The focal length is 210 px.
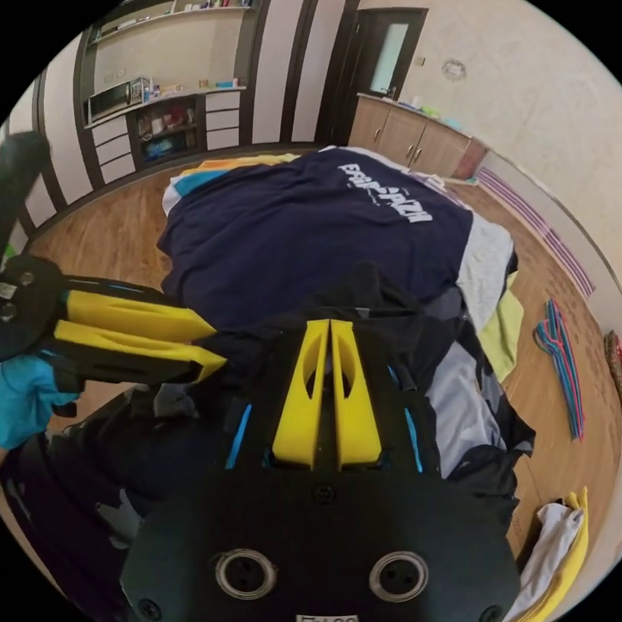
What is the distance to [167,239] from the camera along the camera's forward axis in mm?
354

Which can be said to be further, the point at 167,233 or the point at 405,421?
the point at 167,233

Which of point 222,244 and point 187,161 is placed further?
point 187,161

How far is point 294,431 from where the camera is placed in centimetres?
6.2

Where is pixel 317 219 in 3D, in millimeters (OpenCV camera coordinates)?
(9, -136, 306)

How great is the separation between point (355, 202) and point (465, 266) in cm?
22.7

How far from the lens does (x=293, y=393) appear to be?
0.074 meters

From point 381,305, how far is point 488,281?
9.86 inches

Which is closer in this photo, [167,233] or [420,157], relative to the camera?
[167,233]

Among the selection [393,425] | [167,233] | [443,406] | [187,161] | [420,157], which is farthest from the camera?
[187,161]

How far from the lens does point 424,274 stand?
291mm

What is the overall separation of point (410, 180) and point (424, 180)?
16.0cm

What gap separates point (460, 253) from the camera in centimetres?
31.6

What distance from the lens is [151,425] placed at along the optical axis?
6.17 inches

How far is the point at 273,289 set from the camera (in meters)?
0.266

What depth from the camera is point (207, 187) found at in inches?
14.71

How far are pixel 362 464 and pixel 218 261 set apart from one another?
0.972 feet

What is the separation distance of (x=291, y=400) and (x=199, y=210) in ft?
1.317

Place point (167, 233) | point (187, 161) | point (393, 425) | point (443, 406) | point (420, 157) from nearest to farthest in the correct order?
point (393, 425)
point (443, 406)
point (167, 233)
point (420, 157)
point (187, 161)

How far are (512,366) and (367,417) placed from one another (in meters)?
0.411

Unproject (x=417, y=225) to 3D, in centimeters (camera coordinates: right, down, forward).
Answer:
(18.7, -15.6, 33.8)

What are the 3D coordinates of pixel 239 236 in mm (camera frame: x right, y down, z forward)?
(-104, -109, 292)

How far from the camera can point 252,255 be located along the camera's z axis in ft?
0.909
